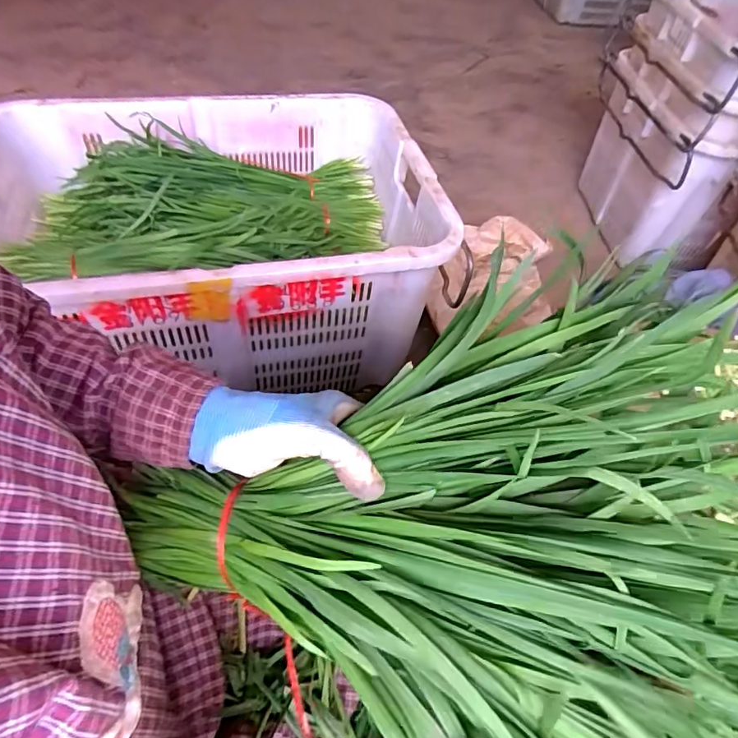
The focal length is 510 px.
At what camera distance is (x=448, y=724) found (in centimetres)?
27.9

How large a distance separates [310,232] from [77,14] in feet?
4.746

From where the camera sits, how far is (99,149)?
2.635 feet

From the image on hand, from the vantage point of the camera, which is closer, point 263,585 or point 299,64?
point 263,585

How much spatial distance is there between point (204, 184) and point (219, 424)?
1.956 ft

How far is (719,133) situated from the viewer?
0.925m

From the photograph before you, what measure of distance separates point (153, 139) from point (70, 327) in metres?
0.577

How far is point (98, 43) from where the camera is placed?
143.4 centimetres

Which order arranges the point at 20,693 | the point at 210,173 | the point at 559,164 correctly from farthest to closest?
the point at 559,164, the point at 210,173, the point at 20,693

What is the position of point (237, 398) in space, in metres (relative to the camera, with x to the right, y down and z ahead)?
(-0.087, 0.019, 0.338)

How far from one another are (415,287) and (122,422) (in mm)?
477

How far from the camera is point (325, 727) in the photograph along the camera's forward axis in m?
0.465

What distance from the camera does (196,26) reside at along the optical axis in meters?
1.497

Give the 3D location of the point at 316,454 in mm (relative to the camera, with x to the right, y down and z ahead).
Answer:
(-33, 55, 328)

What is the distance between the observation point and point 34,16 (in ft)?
4.839

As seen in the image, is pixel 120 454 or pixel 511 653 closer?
pixel 511 653

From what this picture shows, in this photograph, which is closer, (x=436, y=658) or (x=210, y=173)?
(x=436, y=658)

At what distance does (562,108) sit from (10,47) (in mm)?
1650

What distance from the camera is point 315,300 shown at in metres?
0.684

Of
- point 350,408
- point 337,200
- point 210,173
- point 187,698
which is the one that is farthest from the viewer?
point 337,200

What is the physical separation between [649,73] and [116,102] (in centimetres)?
102.8

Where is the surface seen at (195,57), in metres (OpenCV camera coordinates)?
(-0.511, -0.917, 1.459)

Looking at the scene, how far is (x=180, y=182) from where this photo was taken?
2.569 feet
